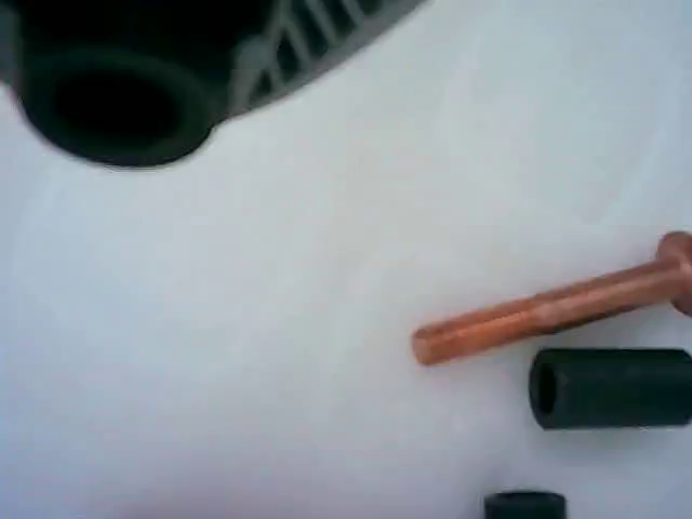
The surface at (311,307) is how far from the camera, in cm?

25.4 centimeters.

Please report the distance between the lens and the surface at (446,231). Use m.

0.251 meters.

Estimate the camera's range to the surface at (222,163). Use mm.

258 millimeters.

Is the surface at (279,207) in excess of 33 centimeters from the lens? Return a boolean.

False

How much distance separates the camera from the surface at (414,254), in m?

0.252 meters.

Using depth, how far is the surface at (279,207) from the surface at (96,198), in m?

0.098 meters.

